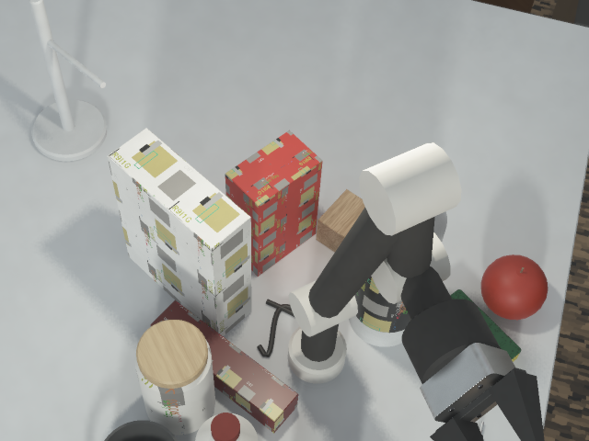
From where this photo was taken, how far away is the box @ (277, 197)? 45.2 inches
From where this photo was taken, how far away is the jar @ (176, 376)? 40.4 inches
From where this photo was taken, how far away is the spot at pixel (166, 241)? 44.2 inches
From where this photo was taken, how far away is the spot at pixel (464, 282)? 50.1 inches
